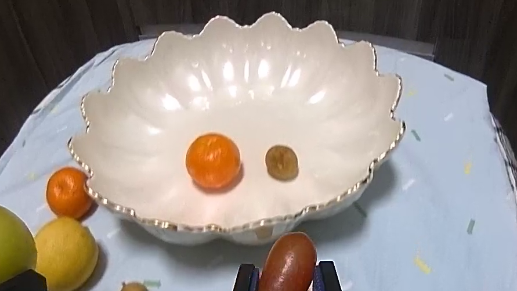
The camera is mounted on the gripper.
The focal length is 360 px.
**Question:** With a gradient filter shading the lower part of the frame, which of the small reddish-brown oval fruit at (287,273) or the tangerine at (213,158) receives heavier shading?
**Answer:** The small reddish-brown oval fruit.

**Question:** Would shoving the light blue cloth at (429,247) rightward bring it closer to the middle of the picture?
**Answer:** No.

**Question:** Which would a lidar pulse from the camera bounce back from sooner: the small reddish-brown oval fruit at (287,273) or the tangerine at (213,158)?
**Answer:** The small reddish-brown oval fruit.

